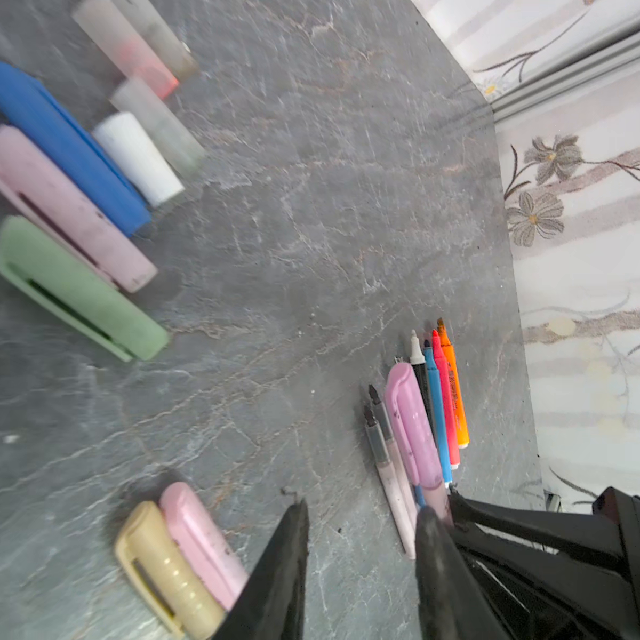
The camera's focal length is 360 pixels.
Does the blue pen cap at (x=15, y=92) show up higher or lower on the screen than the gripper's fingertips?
higher
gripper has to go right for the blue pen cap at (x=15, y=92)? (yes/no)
no
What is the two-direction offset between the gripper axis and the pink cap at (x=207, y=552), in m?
left by 0.059, down by 0.050
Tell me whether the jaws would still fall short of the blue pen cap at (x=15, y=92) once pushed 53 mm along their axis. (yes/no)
yes
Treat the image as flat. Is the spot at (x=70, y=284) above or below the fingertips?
above
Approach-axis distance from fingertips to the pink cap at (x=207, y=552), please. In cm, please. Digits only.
2.3
